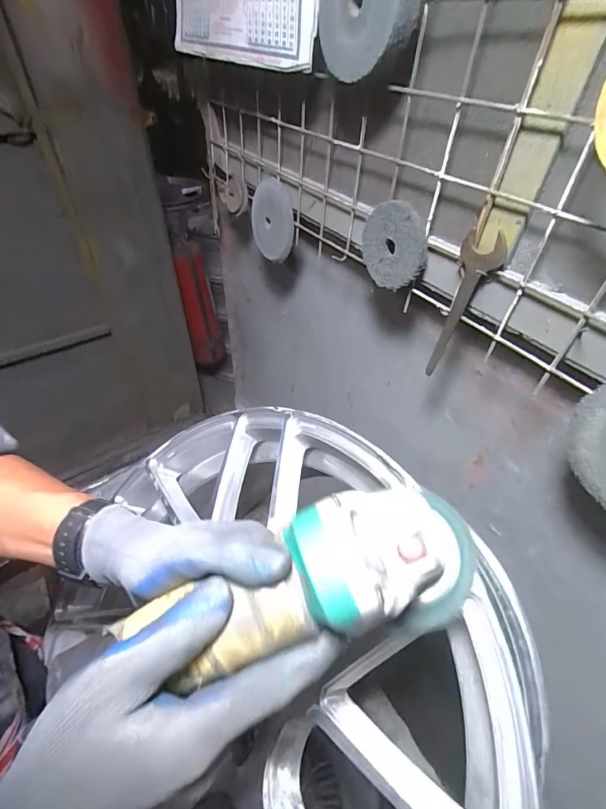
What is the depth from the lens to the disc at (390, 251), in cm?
40.0
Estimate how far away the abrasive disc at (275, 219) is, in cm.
55.6
